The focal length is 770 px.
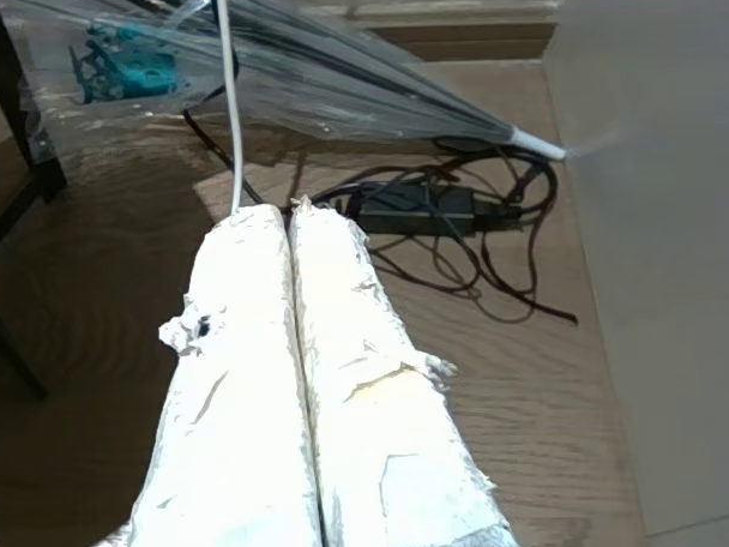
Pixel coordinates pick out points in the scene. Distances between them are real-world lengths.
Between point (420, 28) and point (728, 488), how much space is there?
20.96 inches

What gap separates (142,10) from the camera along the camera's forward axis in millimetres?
684

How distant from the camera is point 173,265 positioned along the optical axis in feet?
2.487

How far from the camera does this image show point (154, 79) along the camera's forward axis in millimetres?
689

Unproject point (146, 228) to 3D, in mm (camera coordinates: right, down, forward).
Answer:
(-227, -46, 769)

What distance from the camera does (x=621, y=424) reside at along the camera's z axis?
75.6 cm

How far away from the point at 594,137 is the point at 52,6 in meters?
0.524

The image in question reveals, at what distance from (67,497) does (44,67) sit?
393mm

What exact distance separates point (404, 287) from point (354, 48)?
239 mm

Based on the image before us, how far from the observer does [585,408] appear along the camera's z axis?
0.759 meters

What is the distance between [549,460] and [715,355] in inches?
7.49

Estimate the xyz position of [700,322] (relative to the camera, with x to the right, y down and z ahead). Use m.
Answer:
(0.241, 0.036, 0.625)

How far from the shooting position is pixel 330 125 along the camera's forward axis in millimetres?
815

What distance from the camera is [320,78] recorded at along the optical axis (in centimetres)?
76.8

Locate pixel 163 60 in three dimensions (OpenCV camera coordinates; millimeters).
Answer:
(-187, -196, 689)

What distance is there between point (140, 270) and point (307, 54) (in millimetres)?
268

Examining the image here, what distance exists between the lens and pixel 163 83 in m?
0.695

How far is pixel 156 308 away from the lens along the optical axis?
0.739m
